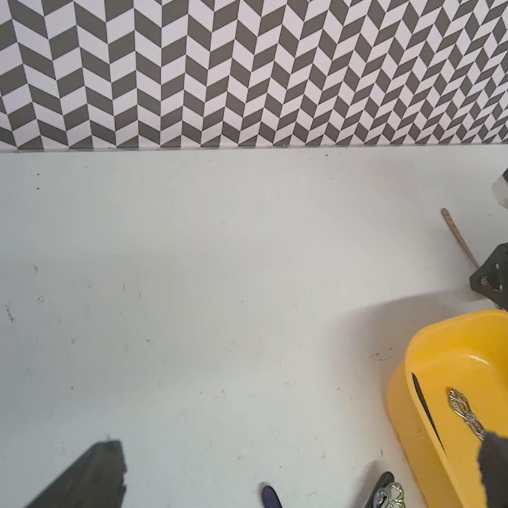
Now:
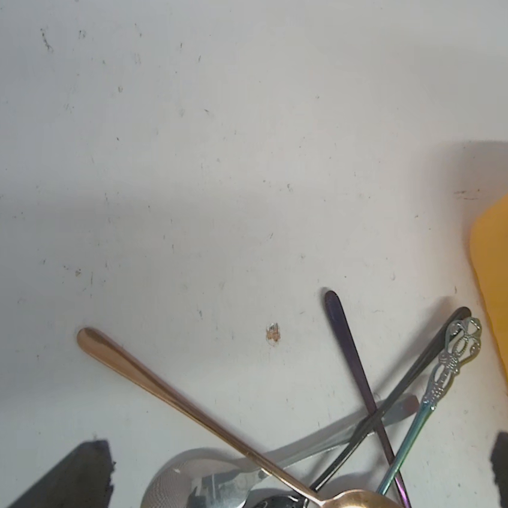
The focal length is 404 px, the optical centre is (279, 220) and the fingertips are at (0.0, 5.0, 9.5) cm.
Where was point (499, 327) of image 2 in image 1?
[422, 482]
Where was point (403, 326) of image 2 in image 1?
[337, 503]
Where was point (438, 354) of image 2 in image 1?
out of view
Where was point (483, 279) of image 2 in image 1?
[402, 437]
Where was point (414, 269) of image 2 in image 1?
[342, 442]
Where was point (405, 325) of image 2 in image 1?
[339, 501]
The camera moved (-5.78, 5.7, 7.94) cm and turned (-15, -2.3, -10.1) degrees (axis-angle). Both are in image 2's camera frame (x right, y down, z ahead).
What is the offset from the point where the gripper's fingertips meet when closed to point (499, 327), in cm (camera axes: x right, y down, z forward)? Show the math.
Same point in image 1: (422, 482)
Lens distortion: small
Without the rotation = (422, 482) rotated by (15, 2.3, 10.1) degrees = (387, 372)
Shift in x = 387 - 499 = -112 px
Pixels from centre = 387 - 279 = 108 px
Depth = (focal length * move right - pixels from centre * move ahead) / shift = (404 * (-5.78) - 108 * 7.94) / (-112) = (-2335.12 - 857.52) / (-112) = -3192.64 / (-112) = 28.5 cm
Right of the camera ≈ 15.3 cm
Down from the camera ≈ 7.0 cm
From the fingertips = (right, down, depth) - fingertips = (15.3, 7.0, 28.5) - (0.0, 5.0, 9.5) = (15.3, 2.0, 19.0) cm
Between the fingers? no
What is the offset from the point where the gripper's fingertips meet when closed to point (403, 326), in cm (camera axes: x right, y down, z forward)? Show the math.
Same point in image 1: (337, 503)
Lens distortion: small
Without the rotation = (337, 503) rotated by (15, 2.3, 10.1) degrees = (309, 374)
Shift in x = 309 - 403 = -94 px
Pixels from centre = 309 - 279 = 30 px
Depth = (focal length * move right - pixels from centre * move ahead) / shift = (404 * (-5.78) - 30 * 7.94) / (-94) = (-2335.12 - 238.2) / (-94) = -2573.32 / (-94) = 27.4 cm
Right of the camera ≈ 8.3 cm
Down from the camera ≈ 6.7 cm
From the fingertips = (right, down, depth) - fingertips = (8.3, 6.7, 27.4) - (0.0, 5.0, 9.5) = (8.3, 1.7, 17.9) cm
Between the fingers? no
